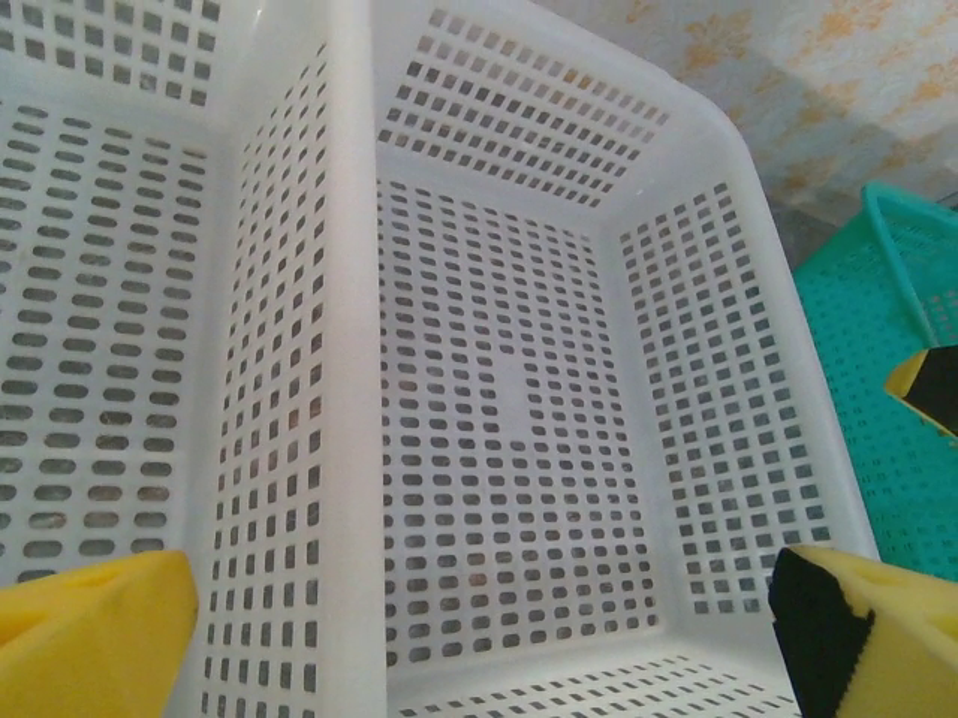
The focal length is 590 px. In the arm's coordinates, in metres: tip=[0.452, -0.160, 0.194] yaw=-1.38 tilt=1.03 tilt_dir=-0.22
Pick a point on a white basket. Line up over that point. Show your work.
White basket: at (571, 358)
Spot straight below the gripper: (328, 602)
Error right in the image ≈ 0.174 m
Error up in the image ≈ 0.151 m
Image right, in the arm's axes = (cos(yaw), sin(yaw)) = (cos(-1.38), sin(-1.38)) = (0.190, -0.982)
Image up, in the arm's axes = (-sin(yaw), cos(yaw)) = (0.982, 0.190)
Move = error right · image right + error up · image up = 0.174 · (0.190, -0.982) + 0.151 · (0.982, 0.190) = (0.181, -0.142) m
New position = tip + move = (0.452, -0.160) + (0.181, -0.142) = (0.633, -0.302) m
Length of the move = √(0.181² + (-0.142)²) = 0.230 m
Already lined up (within 0.02 m)? 0.230 ≥ 0.02, so no
